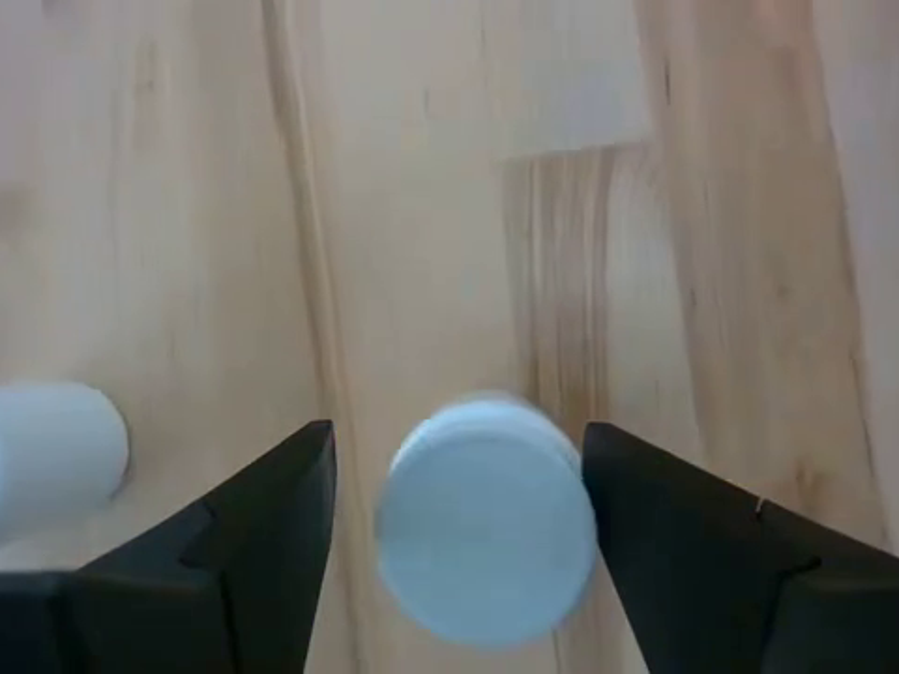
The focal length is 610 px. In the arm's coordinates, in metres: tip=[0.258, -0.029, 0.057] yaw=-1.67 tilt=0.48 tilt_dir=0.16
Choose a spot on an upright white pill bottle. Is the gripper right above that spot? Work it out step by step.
Upright white pill bottle: pixel (482, 519)
Where the gripper would land: (462, 448)
Offset right in the image ≈ 0.003 m
Offset up in the image ≈ -0.014 m
Image right, in the arm's axes = (cos(yaw), sin(yaw)) = (cos(-1.67), sin(-1.67)) = (-0.099, -0.995)
Image up, in the arm's axes = (-sin(yaw), cos(yaw)) = (0.995, -0.099)
Move = offset right × image right + offset up × image up = 0.003 × (-0.099, -0.995) + (-0.014) × (0.995, -0.099) = (-0.014, -0.002) m
Goal = tip + move = (0.258, -0.029) + (-0.014, -0.002) = (0.244, -0.031) m
Length of the move = √((-0.014)² + (-0.002)²) = 0.014 m
Lined up (within 0.02 m)? 0.014 < 0.02, so yes
